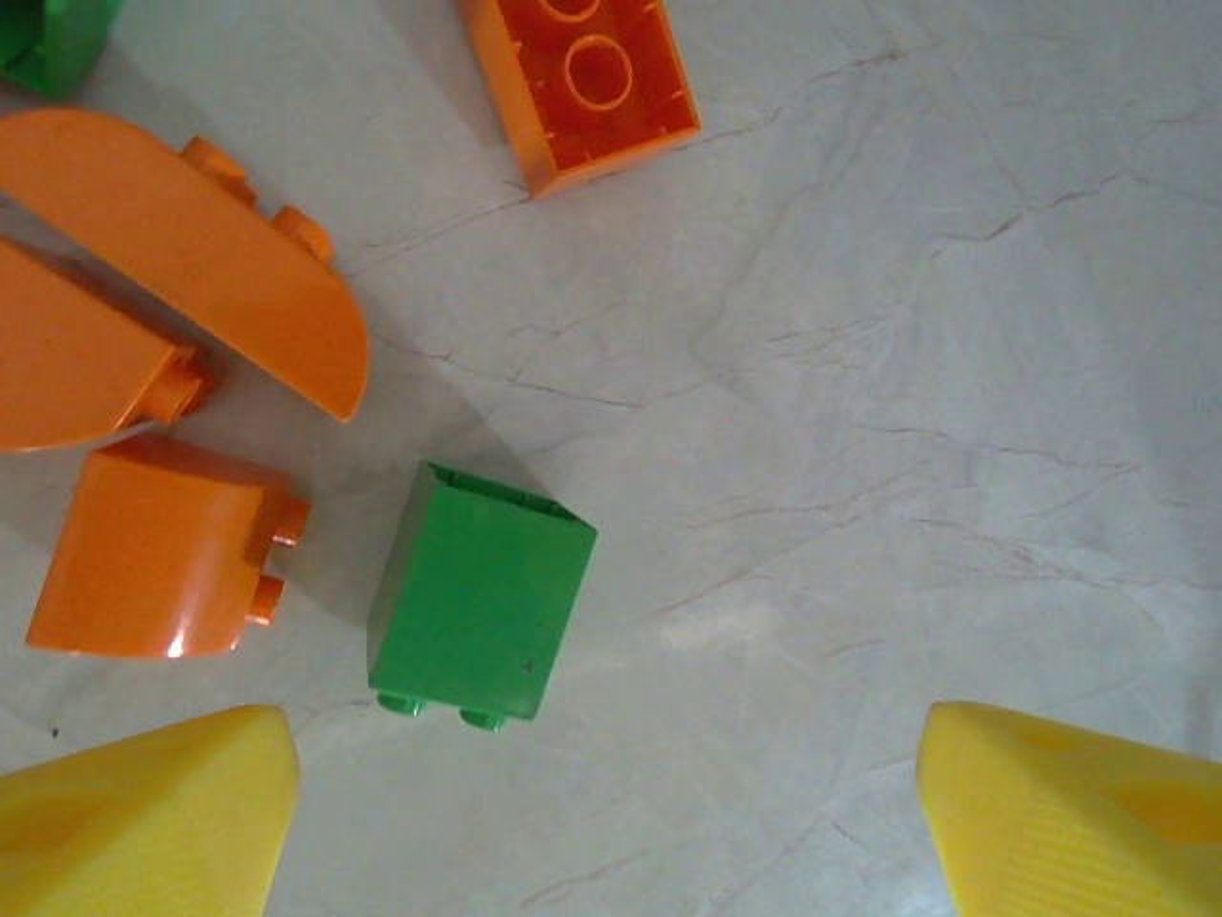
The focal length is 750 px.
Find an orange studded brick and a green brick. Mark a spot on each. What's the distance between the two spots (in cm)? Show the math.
Orange studded brick: at (583, 77), depth ≈ 14.4 cm
Green brick: at (478, 597), depth ≈ 13.3 cm
Gap in the image plane ≈ 10.0 cm
Depth gap = 14.4 - 13.3 = 1.1 cm
Distance = sqrt(gap in the image plane^2 + depth gap^2) = sqrt(10.0^2 + 1.1^2) = 10.1 cm
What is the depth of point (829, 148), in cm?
17.8
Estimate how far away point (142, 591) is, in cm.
11.9
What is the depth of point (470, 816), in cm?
17.2
